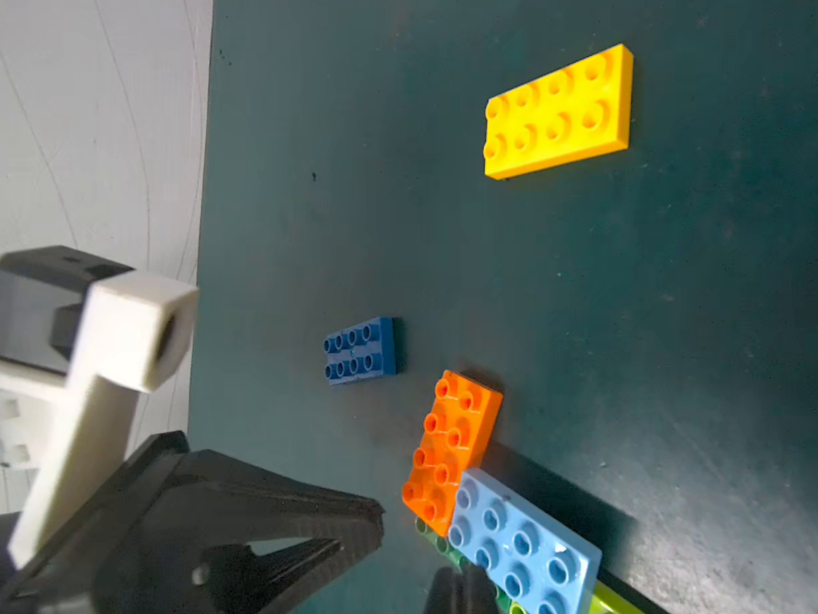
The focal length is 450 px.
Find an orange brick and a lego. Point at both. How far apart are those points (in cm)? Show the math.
Orange brick: at (463, 412), depth ~ 20.4 cm
Lego: at (562, 118), depth ~ 17.7 cm
Offset across the image ~ 11.7 cm
Depth offset = 20.4 - 17.7 = 2.7 cm
Straight-line distance = sqrt(offset across the image**2 + depth offset**2) = sqrt(11.7**2 + 2.7**2) = 12.0 cm
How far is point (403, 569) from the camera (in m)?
0.251
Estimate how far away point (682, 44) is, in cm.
15.9
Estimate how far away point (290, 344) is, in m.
0.368
